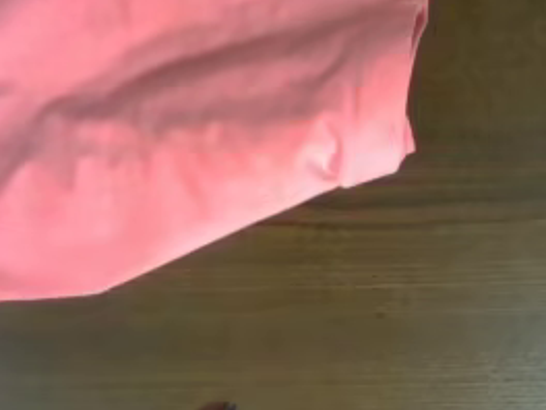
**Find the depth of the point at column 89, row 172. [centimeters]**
I'd say 32.8 centimeters.

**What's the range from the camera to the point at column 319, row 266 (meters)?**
Somewhere near 0.311 meters.

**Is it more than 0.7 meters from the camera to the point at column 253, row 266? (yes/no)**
no

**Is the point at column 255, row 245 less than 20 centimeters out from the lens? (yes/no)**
no

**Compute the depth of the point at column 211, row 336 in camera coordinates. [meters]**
About 0.325 meters.

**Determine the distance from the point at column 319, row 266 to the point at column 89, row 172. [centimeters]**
I get 11.3 centimeters.

